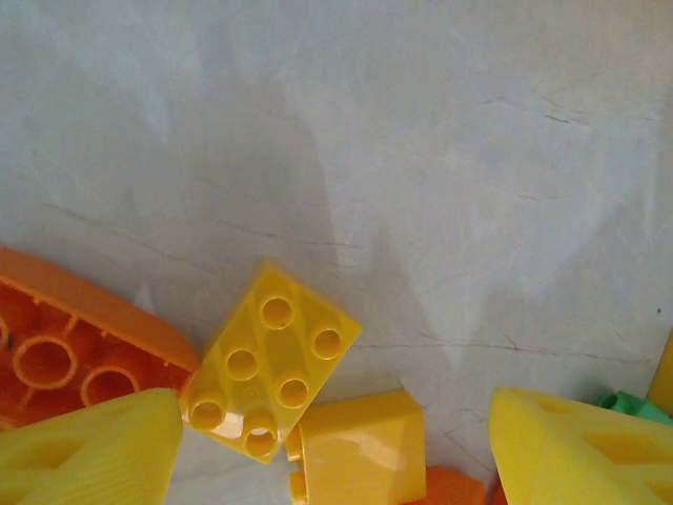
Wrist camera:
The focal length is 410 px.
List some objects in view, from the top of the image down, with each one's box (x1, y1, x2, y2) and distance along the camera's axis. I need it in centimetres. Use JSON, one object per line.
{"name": "orange toy brick", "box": [0, 246, 199, 431], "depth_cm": 9.3}
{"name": "yellow toy brick", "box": [180, 259, 361, 463], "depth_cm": 10.9}
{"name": "yellow toy brick", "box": [647, 330, 673, 416], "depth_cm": 15.8}
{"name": "yellow toy brick", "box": [286, 390, 426, 505], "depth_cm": 12.5}

